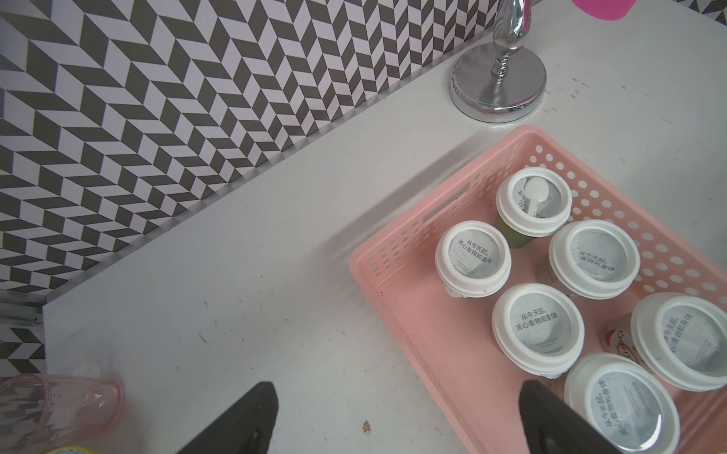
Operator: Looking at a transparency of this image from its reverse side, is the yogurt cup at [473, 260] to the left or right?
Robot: Left
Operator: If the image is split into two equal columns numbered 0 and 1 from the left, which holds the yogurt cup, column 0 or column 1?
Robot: Column 1
